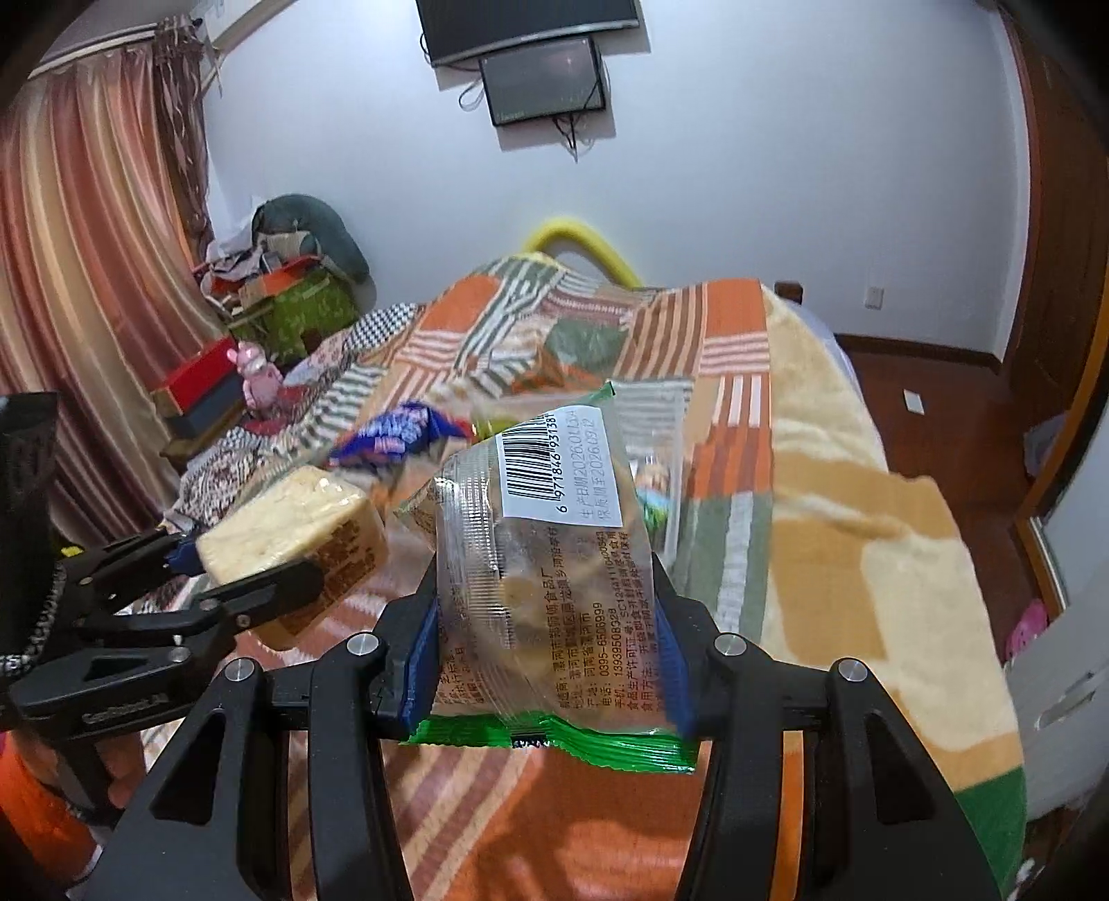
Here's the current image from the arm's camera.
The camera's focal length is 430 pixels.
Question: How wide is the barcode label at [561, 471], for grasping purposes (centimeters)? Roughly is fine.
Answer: Probably around 3 cm.

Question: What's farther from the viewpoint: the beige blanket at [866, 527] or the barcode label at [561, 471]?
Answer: The beige blanket is further.

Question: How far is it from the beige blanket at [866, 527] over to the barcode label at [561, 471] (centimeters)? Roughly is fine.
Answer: approx 26 cm

